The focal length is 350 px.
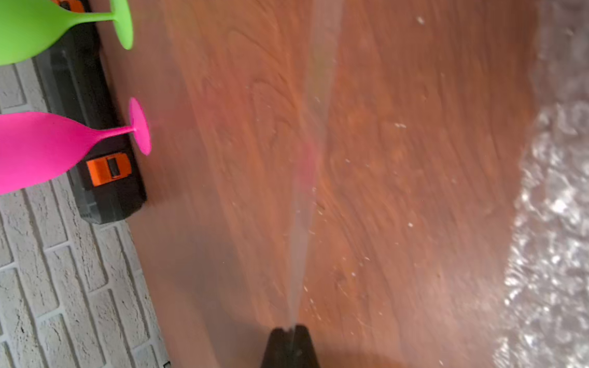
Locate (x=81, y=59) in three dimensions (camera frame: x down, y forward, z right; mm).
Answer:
(-175, 507, -319)

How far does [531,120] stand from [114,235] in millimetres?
857

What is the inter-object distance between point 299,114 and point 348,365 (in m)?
0.149

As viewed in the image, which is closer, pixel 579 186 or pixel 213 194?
pixel 579 186

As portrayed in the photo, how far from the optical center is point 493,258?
128 mm

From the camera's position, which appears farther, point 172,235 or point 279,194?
point 172,235

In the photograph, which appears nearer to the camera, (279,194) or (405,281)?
(405,281)

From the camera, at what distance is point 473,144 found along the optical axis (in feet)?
0.392

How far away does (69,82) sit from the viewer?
0.509 m

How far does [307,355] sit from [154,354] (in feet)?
2.912

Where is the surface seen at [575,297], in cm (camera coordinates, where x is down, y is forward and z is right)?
(3.2, 11.1, 8.7)

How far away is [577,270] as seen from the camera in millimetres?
108

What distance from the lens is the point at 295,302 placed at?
0.258 meters

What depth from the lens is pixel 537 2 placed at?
0.093m

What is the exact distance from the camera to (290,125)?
198 mm

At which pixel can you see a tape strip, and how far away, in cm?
(316,114), 17.7 cm

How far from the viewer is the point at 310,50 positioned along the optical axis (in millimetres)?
166

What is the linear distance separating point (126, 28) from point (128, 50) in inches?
1.07
